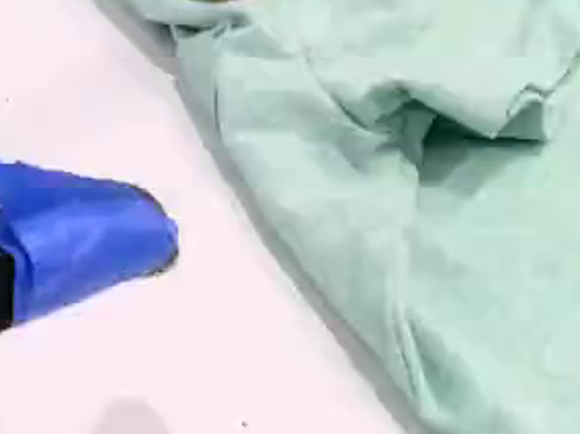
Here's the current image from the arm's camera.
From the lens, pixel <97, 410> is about 6.4 in away.
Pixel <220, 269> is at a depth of 7.7 in.
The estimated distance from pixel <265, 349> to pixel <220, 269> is 1.1 in.
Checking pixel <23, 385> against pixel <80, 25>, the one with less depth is pixel <23, 385>.
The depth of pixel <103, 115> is 10.0 in.
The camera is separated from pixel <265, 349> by 6.9 in.
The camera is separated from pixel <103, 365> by 6.8 in.
